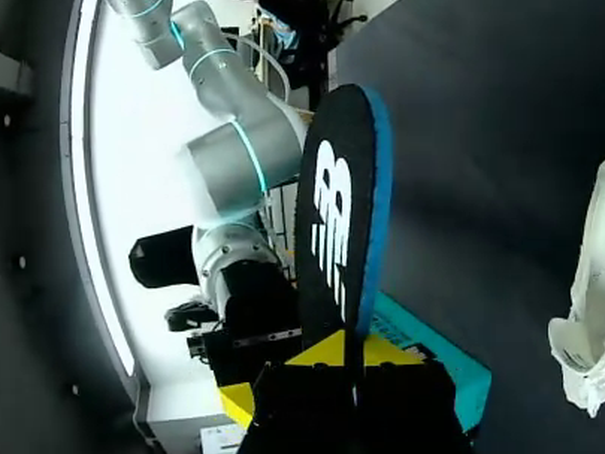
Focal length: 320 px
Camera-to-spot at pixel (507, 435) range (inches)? 14.6
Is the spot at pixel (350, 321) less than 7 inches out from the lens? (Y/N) Y
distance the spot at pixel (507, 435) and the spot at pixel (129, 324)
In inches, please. 144.4
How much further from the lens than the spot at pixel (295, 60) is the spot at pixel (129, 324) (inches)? 31.3
